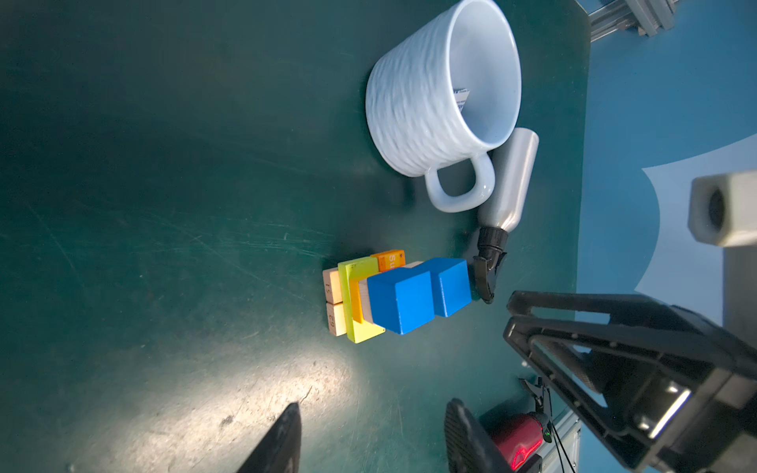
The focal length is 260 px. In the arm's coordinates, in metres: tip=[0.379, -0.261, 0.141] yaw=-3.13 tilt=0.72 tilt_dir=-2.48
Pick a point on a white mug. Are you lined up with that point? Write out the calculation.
White mug: at (461, 53)
Where the gripper would land if it went straight down: (272, 326)
Gap right in the image ≈ 0.123 m
Gap up in the image ≈ 0.191 m
Image right, in the arm's axes = (cos(yaw), sin(yaw)) = (cos(-3.13), sin(-3.13)) = (-1.000, -0.012)
Image up, in the arm's axes = (-sin(yaw), cos(yaw)) = (0.012, -1.000)
Move = gap right × image right + gap up × image up = 0.123 × (-1.000, -0.012) + 0.191 × (0.012, -1.000) = (-0.121, -0.192) m
Goal = tip + move = (0.379, -0.261) + (-0.121, -0.192) = (0.258, -0.453) m
Length of the move = √((-0.121)² + (-0.192)²) = 0.227 m
Lined up (within 0.02 m)? 0.227 ≥ 0.02, so no
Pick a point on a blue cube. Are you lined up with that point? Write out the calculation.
Blue cube: at (400, 296)
Where the gripper would land if it went straight down: (272, 326)
Gap right in the image ≈ 0.052 m
Gap up in the image ≈ 0.027 m
Image right, in the arm's axes = (cos(yaw), sin(yaw)) = (cos(-3.13), sin(-3.13)) = (-1.000, -0.012)
Image up, in the arm's axes = (-sin(yaw), cos(yaw)) = (0.012, -1.000)
Move = gap right × image right + gap up × image up = 0.052 × (-1.000, -0.012) + 0.027 × (0.012, -1.000) = (-0.052, -0.028) m
Goal = tip + move = (0.379, -0.261) + (-0.052, -0.028) = (0.327, -0.289) m
Length of the move = √((-0.052)² + (-0.028)²) = 0.059 m
Lined up (within 0.02 m)? 0.059 ≥ 0.02, so no
